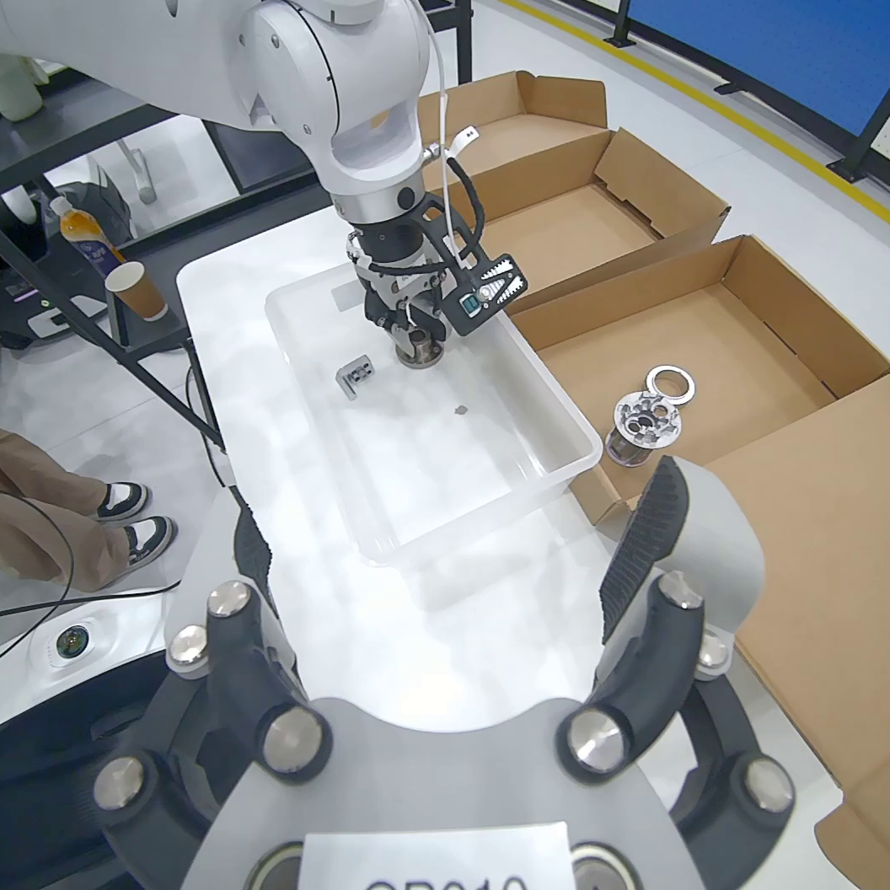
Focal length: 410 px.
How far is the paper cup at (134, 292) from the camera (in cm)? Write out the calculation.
Physical size ≈ 14.7 cm
Edge pixels: (118, 266), (151, 320)
Apparent size = √((151 − 118)² + (320 − 266)²) = 63 px
Distance = focal length × physical size / apparent size = 410 × 14.7 / 63 = 95.7 cm
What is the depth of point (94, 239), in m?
0.85
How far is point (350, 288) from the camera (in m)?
0.45
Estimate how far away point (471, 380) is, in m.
0.44
